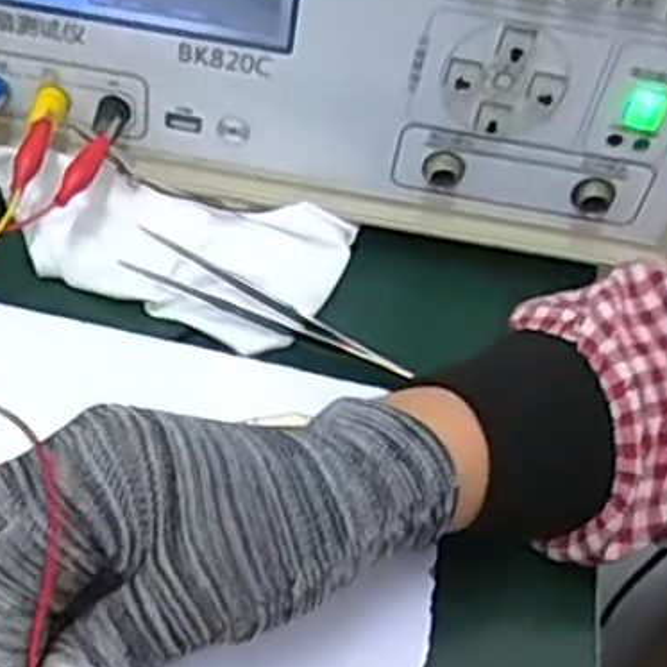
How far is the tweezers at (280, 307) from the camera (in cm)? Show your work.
Edges: (141, 233), (411, 382)
Actual size across the view ~ 11.9 cm
Apparent size = sqrt((411 - 141)**2 + (382 - 233)**2) = 308 px
Focal length ~ 1050 px
Depth = focal length * actual size / apparent size = 1050 * 11.9 / 308 = 40.6 cm
